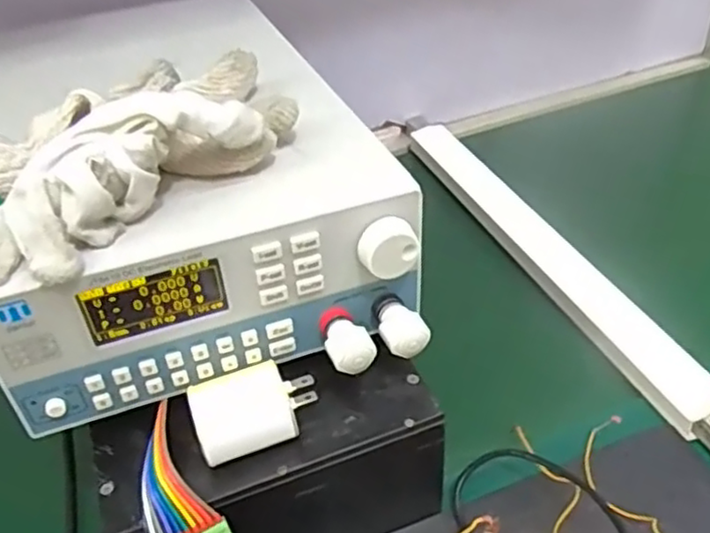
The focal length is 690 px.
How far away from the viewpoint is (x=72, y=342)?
0.316m

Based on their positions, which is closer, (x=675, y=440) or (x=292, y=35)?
(x=675, y=440)

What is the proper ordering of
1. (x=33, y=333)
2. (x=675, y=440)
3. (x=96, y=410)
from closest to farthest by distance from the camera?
1. (x=33, y=333)
2. (x=96, y=410)
3. (x=675, y=440)

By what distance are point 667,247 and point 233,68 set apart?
1.015m

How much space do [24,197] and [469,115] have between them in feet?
1.983

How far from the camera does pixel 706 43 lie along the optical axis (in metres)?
0.868

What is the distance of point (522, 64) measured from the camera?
817 mm

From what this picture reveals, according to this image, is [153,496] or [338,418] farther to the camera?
[338,418]

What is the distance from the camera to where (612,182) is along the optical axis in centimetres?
94.7

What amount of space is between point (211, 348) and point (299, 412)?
0.058 m

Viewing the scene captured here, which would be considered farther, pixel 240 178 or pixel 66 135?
pixel 240 178

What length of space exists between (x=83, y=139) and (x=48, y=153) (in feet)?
0.055

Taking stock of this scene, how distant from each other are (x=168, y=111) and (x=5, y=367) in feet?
0.448

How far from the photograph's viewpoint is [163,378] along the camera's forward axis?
1.128ft

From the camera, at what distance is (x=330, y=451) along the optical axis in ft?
1.135

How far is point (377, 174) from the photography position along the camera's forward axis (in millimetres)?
354

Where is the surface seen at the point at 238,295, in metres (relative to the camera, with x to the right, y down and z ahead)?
(-0.058, 0.015, 0.337)

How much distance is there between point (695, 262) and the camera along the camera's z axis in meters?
1.216

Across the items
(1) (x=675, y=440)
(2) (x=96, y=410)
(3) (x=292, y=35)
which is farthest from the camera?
(3) (x=292, y=35)

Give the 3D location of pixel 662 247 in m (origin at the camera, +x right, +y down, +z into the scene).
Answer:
(0.535, -0.029, 1.203)

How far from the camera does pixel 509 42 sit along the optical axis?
0.806 m

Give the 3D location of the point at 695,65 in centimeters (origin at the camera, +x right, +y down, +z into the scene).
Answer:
(42.5, -24.8, 88.1)

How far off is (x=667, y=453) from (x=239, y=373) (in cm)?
28.5
